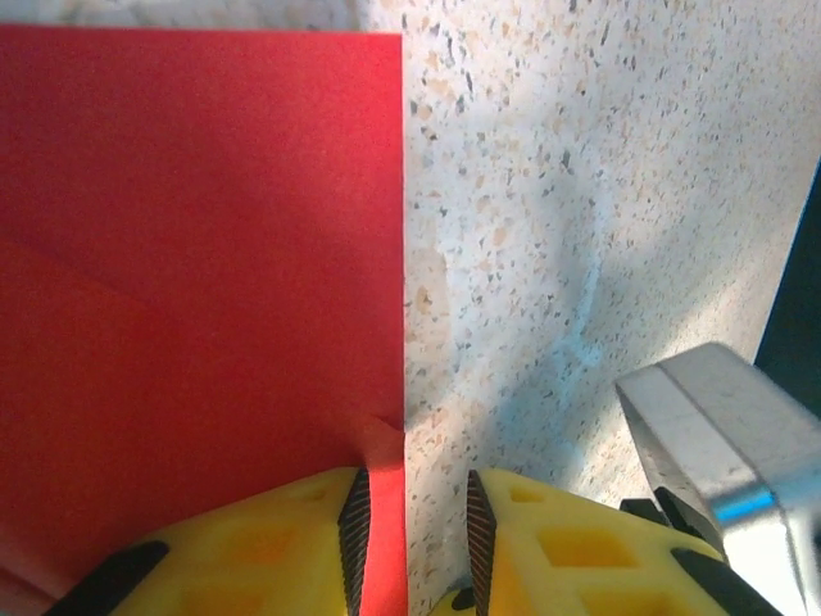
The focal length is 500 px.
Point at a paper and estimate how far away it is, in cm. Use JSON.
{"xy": [207, 257], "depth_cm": 5.9}
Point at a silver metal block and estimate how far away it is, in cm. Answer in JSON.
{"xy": [719, 438], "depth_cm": 8.2}
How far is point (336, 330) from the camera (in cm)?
7.6
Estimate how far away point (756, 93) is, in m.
0.208
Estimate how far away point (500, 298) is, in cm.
11.2
